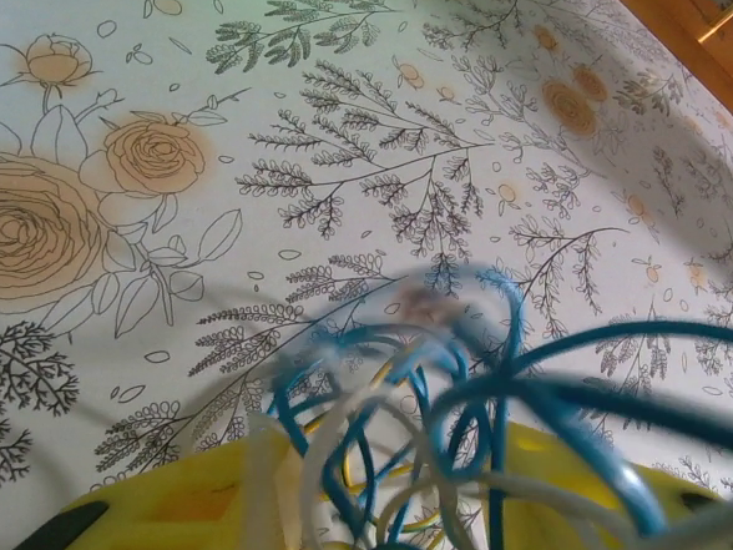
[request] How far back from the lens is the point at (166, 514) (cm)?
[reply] 7.1 centimetres
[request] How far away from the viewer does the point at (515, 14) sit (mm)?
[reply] 284 millimetres
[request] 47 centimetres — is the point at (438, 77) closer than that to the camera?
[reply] yes
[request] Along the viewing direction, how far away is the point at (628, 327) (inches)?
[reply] 8.1 inches
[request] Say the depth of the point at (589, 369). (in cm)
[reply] 18.5 centimetres
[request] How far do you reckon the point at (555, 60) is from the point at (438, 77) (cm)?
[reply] 10.6 centimetres
